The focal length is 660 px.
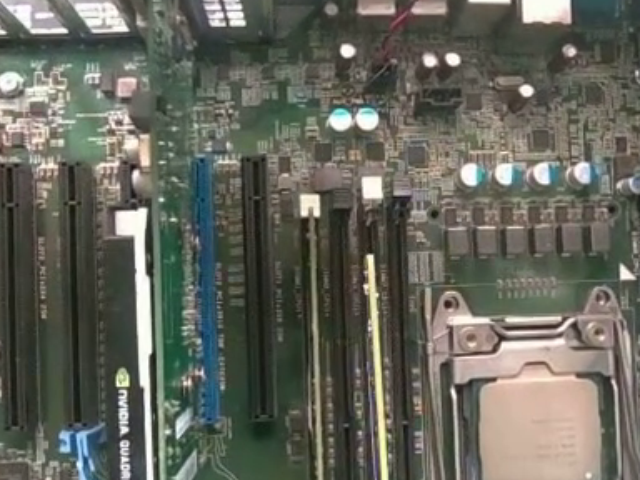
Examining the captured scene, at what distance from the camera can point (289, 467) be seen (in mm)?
227

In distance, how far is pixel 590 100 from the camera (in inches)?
9.52

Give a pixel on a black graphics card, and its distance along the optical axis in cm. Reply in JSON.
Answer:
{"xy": [129, 387], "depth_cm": 16.1}

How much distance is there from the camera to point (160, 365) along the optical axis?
0.16 metres

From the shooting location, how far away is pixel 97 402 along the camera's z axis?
0.22 m

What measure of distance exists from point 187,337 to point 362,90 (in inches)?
4.27

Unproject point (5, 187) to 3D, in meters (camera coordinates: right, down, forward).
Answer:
(-0.104, -0.017, 0.223)

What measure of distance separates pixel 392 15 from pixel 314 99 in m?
0.04

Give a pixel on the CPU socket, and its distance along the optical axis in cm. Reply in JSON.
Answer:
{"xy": [535, 437], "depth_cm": 22.4}

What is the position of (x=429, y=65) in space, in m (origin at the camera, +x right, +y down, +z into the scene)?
(0.038, -0.060, 0.229)

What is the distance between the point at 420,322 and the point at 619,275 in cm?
7.5

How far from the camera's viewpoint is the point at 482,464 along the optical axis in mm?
223

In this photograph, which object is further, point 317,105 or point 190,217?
point 317,105

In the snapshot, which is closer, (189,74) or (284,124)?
(189,74)

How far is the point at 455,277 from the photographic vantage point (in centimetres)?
23.4

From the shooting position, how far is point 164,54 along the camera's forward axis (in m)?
0.17

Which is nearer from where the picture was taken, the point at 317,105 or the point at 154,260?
the point at 154,260

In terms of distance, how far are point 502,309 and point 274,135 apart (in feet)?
0.34

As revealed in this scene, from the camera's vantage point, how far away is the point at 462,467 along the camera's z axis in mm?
225
